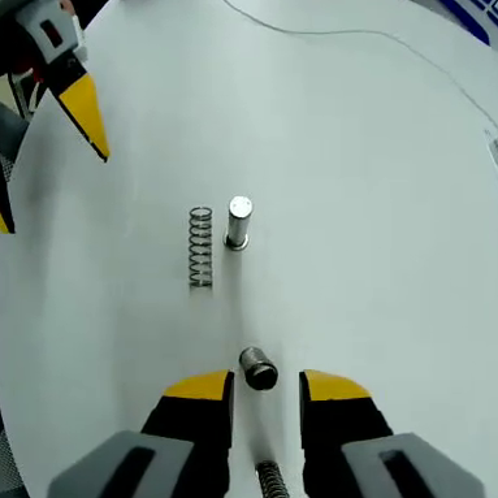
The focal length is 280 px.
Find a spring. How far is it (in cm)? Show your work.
Position in the image: (200, 228)
Opposite edges: (200, 207), (200, 285)
Apparent size = 285 − 207 = 78 px
Real size ≈ 5.5 cm
Depth = focal length × real size ÷ apparent size = 280 × 5.5 ÷ 78 = 19.7 cm
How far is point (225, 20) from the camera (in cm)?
26.0
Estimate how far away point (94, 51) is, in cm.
22.1
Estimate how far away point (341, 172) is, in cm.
21.8
